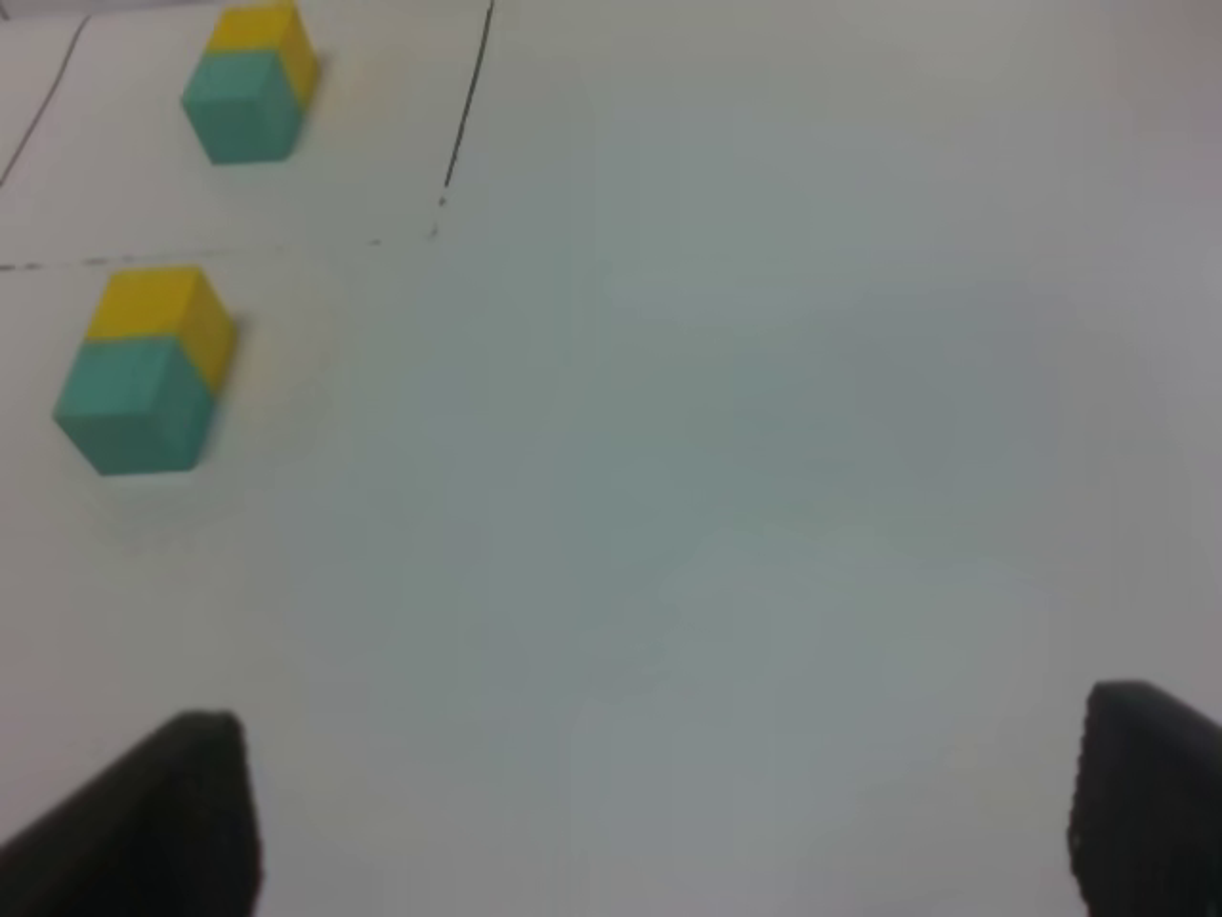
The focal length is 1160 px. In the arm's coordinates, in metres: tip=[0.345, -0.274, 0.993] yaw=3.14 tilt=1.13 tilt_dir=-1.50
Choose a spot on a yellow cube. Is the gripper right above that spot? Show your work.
Yellow cube: at (159, 300)
Going straight down, the gripper lands: below the image
Gap right in the image ≈ -0.206 m
Gap up in the image ≈ 0.312 m
Image right, in the arm's axes = (cos(yaw), sin(yaw)) = (cos(3.14), sin(3.14)) = (-1.000, 0.002)
Image up, in the arm's axes = (-sin(yaw), cos(yaw)) = (-0.002, -1.000)
Move = gap right * image right + gap up * image up = -0.206 * (-1.000, 0.002) + 0.312 * (-0.002, -1.000) = (0.205, -0.312) m
Target = tip + move = (0.345, -0.274) + (0.205, -0.312) = (0.550, -0.586) m
Distance to move = sqrt(0.205^2 + (-0.312)^2) = 0.373 m
Lined up (within 0.02 m)? 0.373 >= 0.02, so no
